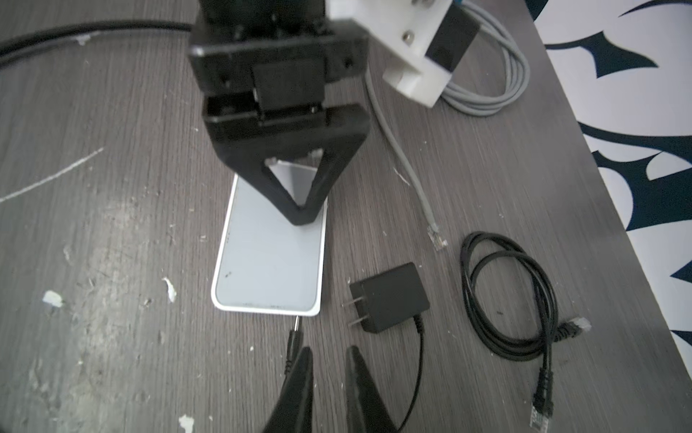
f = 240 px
In the actual world, the black coil at pixel column 509, row 300 is how far from the single plug at pixel column 294, row 339?

Approx. 21.3 cm.

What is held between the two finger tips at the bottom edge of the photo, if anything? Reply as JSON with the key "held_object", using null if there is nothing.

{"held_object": null}

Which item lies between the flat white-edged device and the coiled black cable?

The black power adapter lies between them.

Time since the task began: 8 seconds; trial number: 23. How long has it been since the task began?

It has been 8 seconds since the task began.

Work out which of the single plug at pixel column 294, row 339 and the black coil at pixel column 509, row 300 is closer to the camera.

The single plug.

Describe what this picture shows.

A black robotic gripper hangs over a flat white-edged device on a dark woodgrain table, with a black power adapter, a coiled black cable and a grey cable nearby, and two dark finger tips at the bottom edge.

